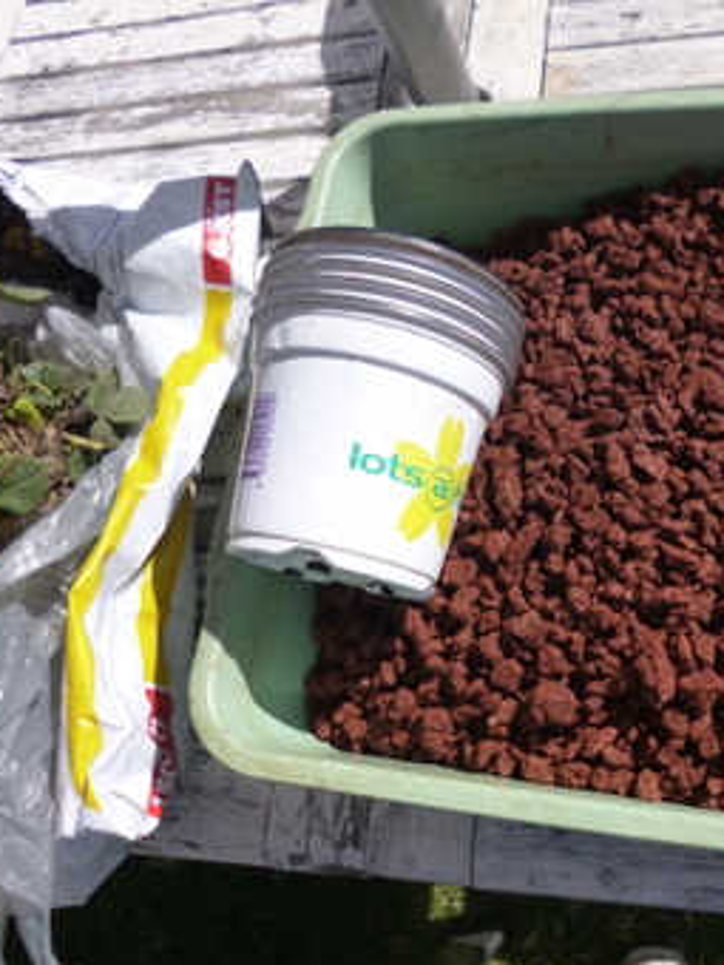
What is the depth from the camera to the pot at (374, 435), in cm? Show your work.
Edge pixels: (406, 235), (336, 582)
Physical size parallel to the image plane ≈ 18.5 cm
Size in the image = √((406 - 336)² + (582 - 235)²) = 354 px
Focal length ≈ 940 px
Depth = focal length × physical size / size in the image = 940 × 18.5 / 354 = 49.1 cm
